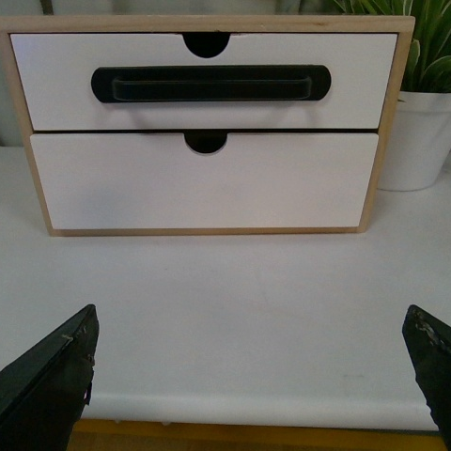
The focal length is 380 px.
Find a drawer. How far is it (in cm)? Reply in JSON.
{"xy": [58, 63], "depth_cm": 30.9}
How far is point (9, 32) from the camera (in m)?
0.30
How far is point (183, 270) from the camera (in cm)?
35.6
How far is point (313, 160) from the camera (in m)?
0.35
